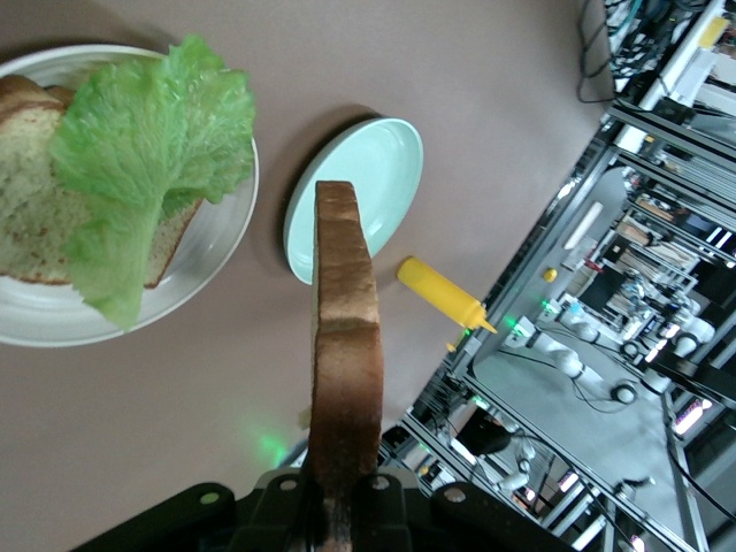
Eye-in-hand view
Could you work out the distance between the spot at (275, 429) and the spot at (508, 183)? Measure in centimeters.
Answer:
About 66.5 cm apart.
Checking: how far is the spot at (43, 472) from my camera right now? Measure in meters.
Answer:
I'd estimate 0.383 m.
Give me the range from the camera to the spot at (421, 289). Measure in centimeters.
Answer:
73.9 cm or so.
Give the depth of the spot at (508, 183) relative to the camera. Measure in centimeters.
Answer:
93.3 cm from the camera.
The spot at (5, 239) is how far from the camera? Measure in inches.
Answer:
It's roughly 9.4 in from the lens.
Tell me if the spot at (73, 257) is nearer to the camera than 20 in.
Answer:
Yes.
